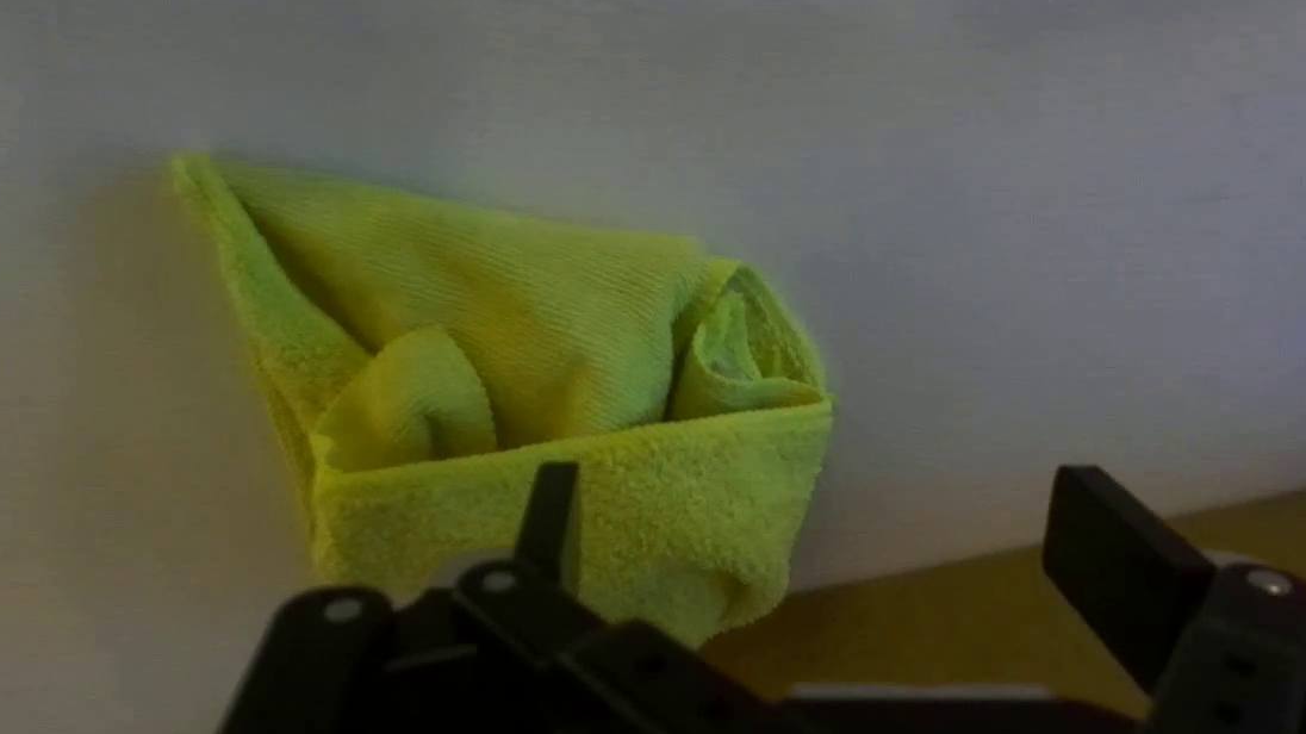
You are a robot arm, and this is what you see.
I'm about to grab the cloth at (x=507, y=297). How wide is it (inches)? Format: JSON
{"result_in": 3.7}
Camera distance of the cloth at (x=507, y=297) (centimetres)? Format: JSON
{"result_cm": 22.6}
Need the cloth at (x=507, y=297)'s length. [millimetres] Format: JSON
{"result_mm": 162}
